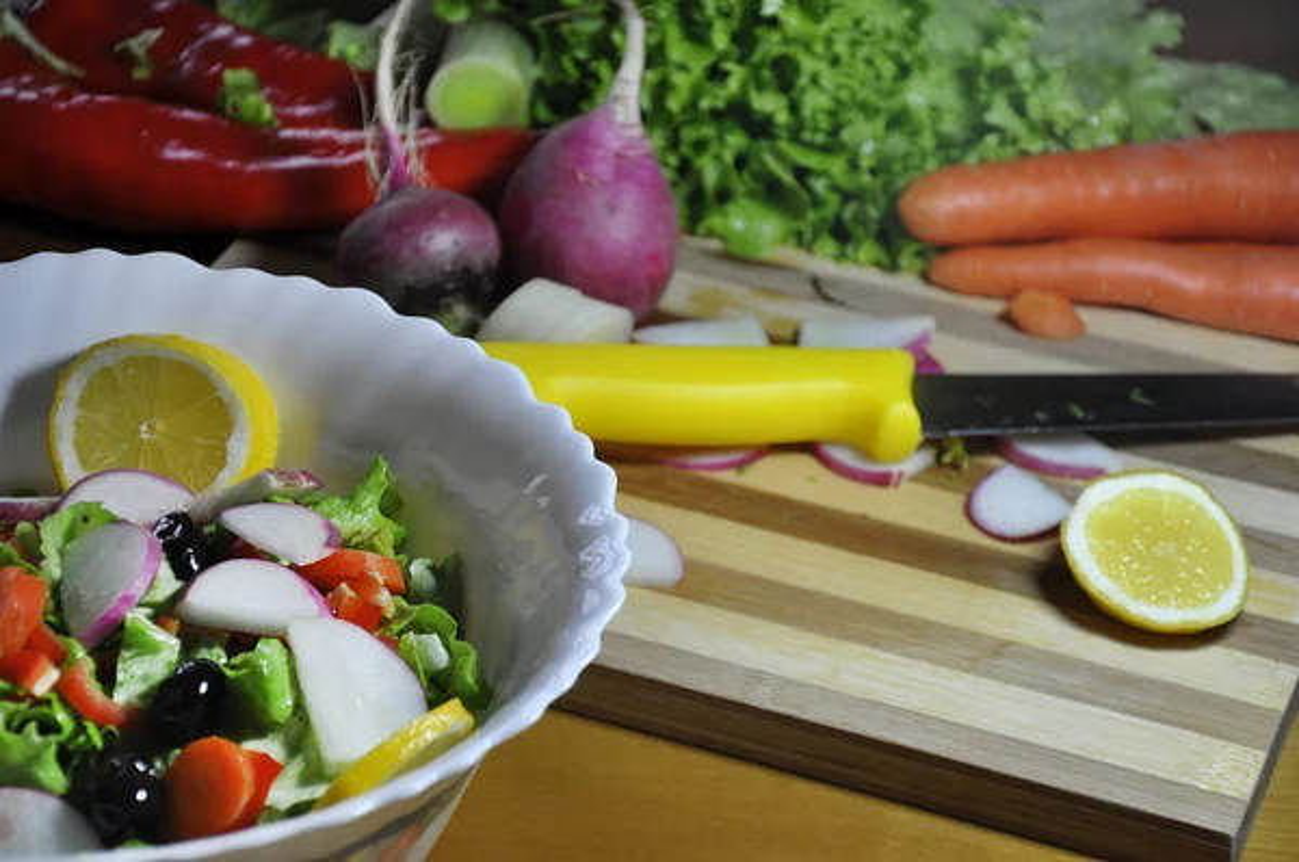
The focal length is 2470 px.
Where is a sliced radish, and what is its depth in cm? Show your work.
Location: (250, 598)
Opposite edges: (176, 603), (323, 598)
Size in the image = √((323 - 176)² + (603 - 598)²) = 147 px
Real size ≈ 3.2 cm
Depth = focal length · real size / size in the image = 2470 · 3.2 / 147 = 53.8 cm
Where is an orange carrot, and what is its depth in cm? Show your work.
Location: (206, 789)
Opposite edges: (176, 839), (234, 743)
Size in the image = √((234 - 176)² + (839 - 743)²) = 112 px
Real size ≈ 2.3 cm
Depth = focal length · real size / size in the image = 2470 · 2.3 / 112 = 50.7 cm
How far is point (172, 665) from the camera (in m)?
0.52
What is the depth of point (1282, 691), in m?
0.66
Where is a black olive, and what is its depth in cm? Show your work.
Location: (122, 800)
Opposite edges: (105, 756), (143, 839)
Size in the image = √((143 - 105)² + (839 - 756)²) = 91 px
Real size ≈ 1.8 cm
Depth = focal length · real size / size in the image = 2470 · 1.8 / 91 = 48.9 cm
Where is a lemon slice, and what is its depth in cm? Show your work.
Location: (161, 412)
Opposite edges: (50, 408), (278, 421)
Size in the image = √((278 - 50)² + (421 - 408)²) = 228 px
Real size ≈ 5.5 cm
Depth = focal length · real size / size in the image = 2470 · 5.5 / 228 = 59.6 cm
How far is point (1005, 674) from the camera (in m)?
0.66
